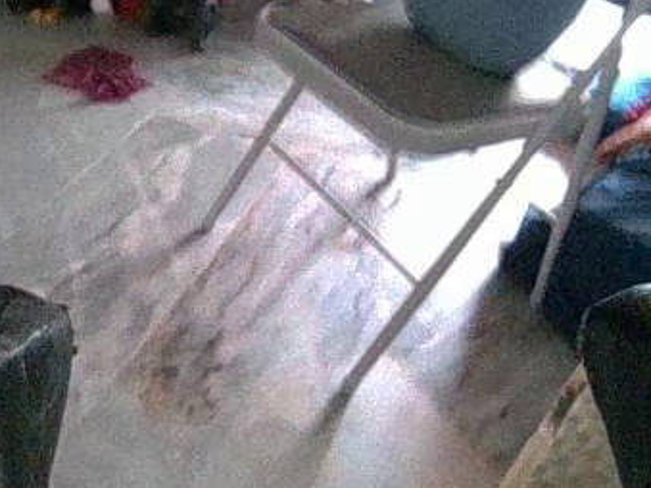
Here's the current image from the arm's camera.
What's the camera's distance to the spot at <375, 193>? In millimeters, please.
1510
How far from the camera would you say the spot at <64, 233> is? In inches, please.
49.2
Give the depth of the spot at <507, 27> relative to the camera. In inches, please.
39.9
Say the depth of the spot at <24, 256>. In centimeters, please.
119.0
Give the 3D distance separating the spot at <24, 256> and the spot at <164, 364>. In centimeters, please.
30.8
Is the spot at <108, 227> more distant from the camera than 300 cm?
No.
